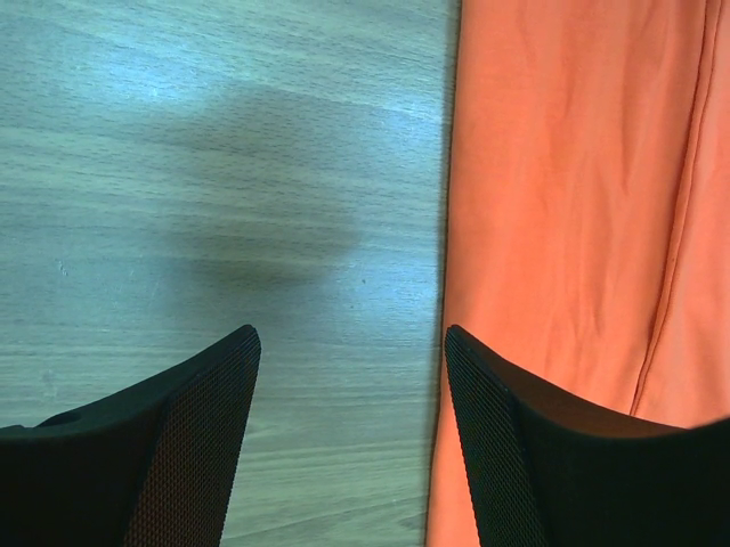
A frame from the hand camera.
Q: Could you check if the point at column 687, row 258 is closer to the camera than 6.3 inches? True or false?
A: False.
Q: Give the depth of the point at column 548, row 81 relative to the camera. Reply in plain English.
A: The estimated depth of the point at column 548, row 81 from the camera is 7.8 inches.
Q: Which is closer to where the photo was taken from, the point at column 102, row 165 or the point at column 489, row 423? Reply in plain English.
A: In the depth comparison of the point at column 102, row 165 and the point at column 489, row 423, the closer one is the point at column 489, row 423.
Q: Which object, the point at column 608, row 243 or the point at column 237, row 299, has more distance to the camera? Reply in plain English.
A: Of the point at column 608, row 243 and the point at column 237, row 299, the one farther from the camera is the point at column 608, row 243.
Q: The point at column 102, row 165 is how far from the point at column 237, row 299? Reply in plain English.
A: Measured in 3D, the distance from the point at column 237, row 299 to the point at column 102, row 165 is 2.8 inches.
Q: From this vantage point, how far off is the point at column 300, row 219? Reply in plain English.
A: The camera's distance to the point at column 300, row 219 comes out to 7.3 inches.
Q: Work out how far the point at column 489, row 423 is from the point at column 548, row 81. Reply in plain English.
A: The real-world distance between the point at column 489, row 423 and the point at column 548, row 81 is approximately 6.6 inches.
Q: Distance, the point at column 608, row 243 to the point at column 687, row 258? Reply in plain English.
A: The distance of the point at column 608, row 243 from the point at column 687, row 258 is about 2.4 inches.
